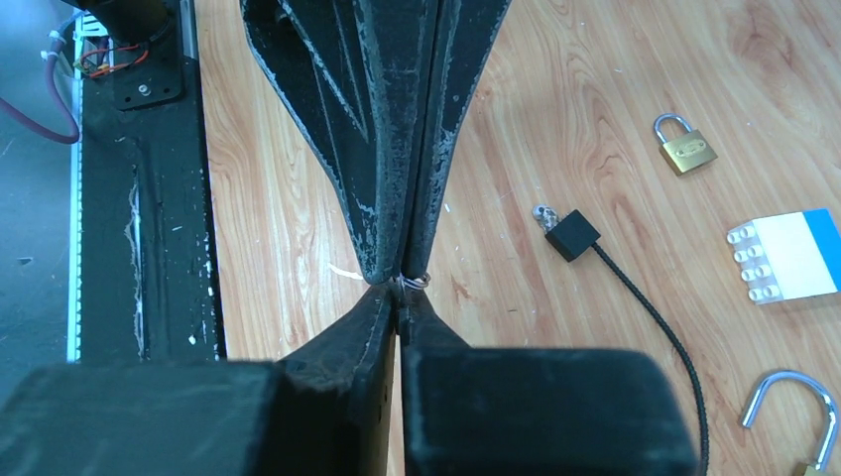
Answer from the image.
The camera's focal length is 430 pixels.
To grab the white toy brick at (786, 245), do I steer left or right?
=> Right.
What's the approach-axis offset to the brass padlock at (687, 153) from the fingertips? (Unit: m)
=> 0.213 metres.
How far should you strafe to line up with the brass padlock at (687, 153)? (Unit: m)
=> 0.244 metres to the right.
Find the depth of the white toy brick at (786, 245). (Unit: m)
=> 0.322 metres.
